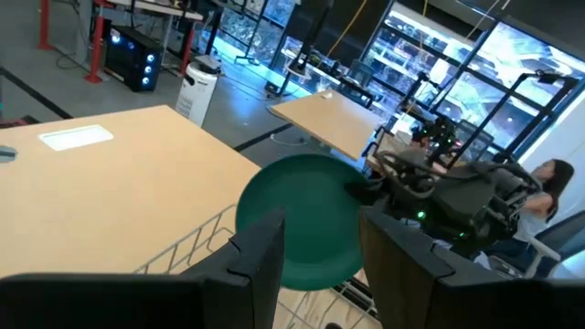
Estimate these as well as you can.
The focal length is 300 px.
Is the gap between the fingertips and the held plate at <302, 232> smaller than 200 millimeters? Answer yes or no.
no
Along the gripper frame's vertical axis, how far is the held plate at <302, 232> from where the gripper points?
down 238 millimeters
